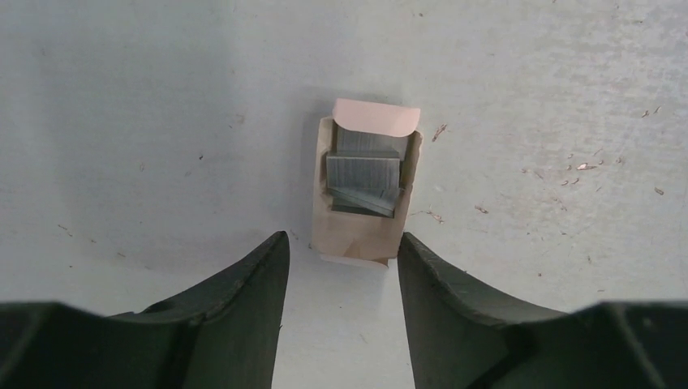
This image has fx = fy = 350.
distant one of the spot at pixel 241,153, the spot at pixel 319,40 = the spot at pixel 241,153
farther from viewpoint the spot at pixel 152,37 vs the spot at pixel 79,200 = the spot at pixel 79,200
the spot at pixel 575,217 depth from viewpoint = 137 millimeters
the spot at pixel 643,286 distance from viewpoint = 147 millimeters
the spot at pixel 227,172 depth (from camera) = 149 millimeters
